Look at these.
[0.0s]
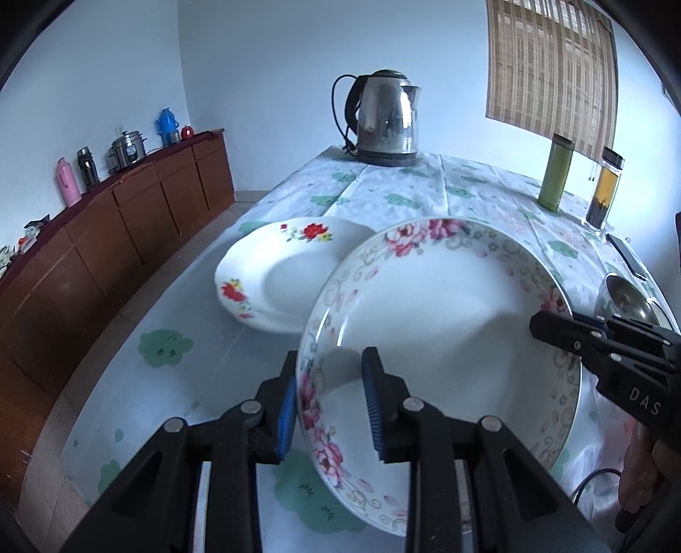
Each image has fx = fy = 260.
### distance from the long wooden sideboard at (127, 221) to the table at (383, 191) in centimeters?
171.4 cm

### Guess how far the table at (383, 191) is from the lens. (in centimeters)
43.9 cm

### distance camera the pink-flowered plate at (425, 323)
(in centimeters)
13.9 cm

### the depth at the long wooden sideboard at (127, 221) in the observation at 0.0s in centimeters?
129.2 cm

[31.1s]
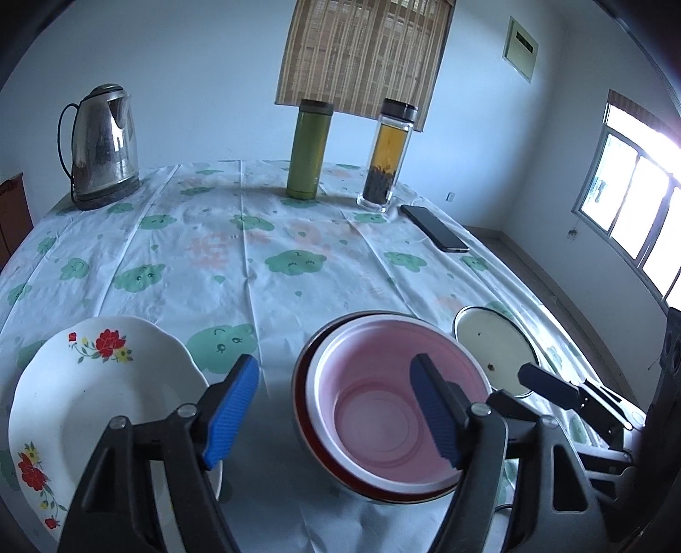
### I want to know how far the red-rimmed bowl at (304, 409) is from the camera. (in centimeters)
11.9 cm

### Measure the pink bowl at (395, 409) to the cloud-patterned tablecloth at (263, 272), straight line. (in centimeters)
19.7 cm

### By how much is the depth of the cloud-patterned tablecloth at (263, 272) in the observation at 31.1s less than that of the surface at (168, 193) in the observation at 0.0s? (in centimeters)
129.5 cm

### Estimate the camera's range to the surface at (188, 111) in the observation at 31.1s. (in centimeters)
114.6 cm

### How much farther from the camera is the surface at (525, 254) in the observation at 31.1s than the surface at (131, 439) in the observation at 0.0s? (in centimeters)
245.8 cm

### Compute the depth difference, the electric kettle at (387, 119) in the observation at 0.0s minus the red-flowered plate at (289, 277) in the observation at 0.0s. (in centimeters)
23.7 cm

